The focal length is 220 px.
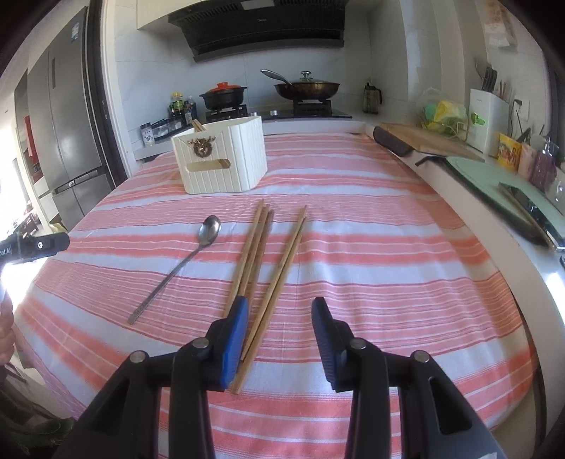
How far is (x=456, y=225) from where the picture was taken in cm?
25.4

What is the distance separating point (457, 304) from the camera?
156mm

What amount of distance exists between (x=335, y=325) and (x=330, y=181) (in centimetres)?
33.9

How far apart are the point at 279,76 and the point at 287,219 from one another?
2.381ft

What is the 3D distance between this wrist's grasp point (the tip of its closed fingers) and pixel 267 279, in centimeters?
9.2

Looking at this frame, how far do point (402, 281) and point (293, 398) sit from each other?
0.155 m

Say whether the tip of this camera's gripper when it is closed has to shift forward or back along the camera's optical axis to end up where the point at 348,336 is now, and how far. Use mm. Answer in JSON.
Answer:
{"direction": "back", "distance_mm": 47}

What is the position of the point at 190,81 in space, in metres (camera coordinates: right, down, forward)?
(-0.568, -1.051, 1.016)

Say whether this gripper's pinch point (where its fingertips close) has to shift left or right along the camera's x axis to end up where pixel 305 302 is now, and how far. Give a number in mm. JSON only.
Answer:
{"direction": "right", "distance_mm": 24}

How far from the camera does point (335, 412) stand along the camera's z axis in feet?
0.366

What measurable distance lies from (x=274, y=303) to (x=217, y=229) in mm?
131

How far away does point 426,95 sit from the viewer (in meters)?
0.579

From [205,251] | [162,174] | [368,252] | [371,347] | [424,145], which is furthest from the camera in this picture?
[162,174]

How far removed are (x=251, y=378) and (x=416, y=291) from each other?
17.3 cm

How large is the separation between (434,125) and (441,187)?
536mm

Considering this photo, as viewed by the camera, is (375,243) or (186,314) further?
(375,243)

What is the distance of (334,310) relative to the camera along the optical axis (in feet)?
0.596

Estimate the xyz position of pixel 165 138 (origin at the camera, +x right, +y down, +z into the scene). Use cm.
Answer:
(-55.8, -51.9, 86.8)

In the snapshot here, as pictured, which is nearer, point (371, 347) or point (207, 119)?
point (371, 347)

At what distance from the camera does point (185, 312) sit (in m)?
0.192

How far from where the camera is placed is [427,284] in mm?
186

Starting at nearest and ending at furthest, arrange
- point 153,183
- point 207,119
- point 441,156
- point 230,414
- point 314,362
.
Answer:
point 230,414 → point 314,362 → point 441,156 → point 153,183 → point 207,119

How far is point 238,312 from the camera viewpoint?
10.3 centimetres

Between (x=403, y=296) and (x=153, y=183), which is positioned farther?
(x=153, y=183)

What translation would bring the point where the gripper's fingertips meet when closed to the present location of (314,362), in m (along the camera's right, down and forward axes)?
(0.026, 0.052, 0.015)

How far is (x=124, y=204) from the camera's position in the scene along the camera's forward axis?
42.4 centimetres

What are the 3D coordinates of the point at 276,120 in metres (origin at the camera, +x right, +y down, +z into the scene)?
(-0.008, -0.490, 0.762)
